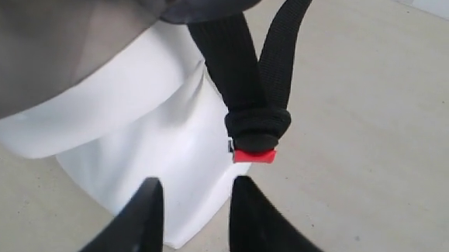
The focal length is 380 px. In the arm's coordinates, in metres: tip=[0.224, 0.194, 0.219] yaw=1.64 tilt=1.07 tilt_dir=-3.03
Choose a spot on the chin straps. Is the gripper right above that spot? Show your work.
Chin straps: at (240, 63)
Spot straight below the gripper: below the image
Offset right in the image: about 0.017 m
Offset up in the image: about 0.064 m
Image right, in the arm's axes = (cos(yaw), sin(yaw)) = (cos(1.64), sin(1.64)) = (-0.069, 0.998)
Image up, in the arm's axes = (-sin(yaw), cos(yaw)) = (-0.998, -0.069)
Move = offset right * image right + offset up * image up = 0.017 * (-0.069, 0.998) + 0.064 * (-0.998, -0.069) = (-0.065, 0.013) m
Target = tip + move = (0.224, 0.194) + (-0.065, 0.013) = (0.159, 0.207) m
Distance to move = sqrt((-0.065)^2 + 0.013^2) = 0.066 m
Lined up (within 0.02 m)? 0.066 >= 0.02, so no
